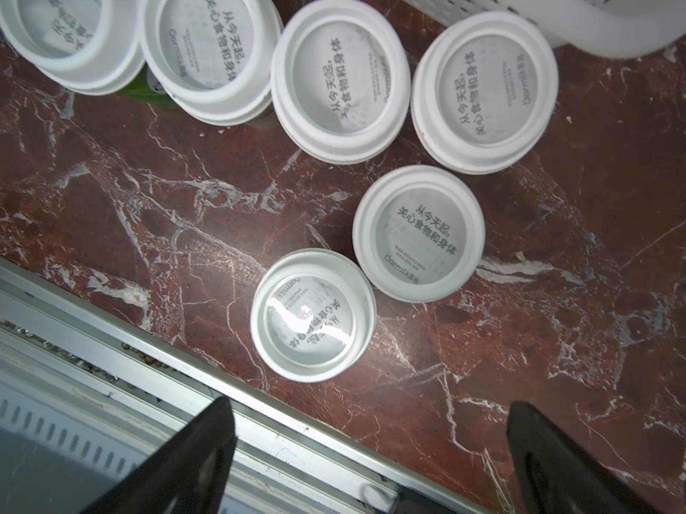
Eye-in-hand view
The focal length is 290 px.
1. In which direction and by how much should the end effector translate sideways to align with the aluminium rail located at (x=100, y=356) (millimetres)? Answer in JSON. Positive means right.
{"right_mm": -233}
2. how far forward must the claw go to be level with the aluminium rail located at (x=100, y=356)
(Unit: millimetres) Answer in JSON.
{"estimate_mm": 120}
